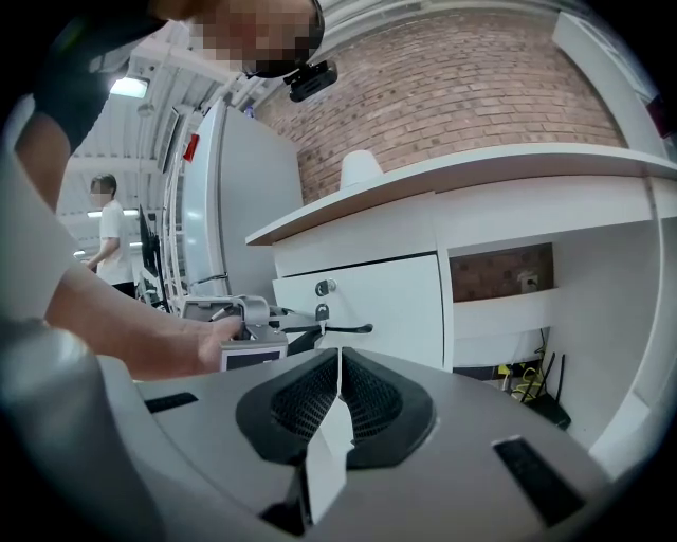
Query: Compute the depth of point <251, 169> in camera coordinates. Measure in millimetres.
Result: 596 mm
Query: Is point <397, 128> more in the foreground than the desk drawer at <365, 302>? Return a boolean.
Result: false
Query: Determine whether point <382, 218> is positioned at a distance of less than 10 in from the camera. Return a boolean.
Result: true
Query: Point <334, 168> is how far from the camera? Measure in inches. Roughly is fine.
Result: 33 in
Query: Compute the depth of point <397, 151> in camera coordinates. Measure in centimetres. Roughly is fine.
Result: 66 cm
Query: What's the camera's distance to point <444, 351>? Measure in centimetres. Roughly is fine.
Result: 19 cm
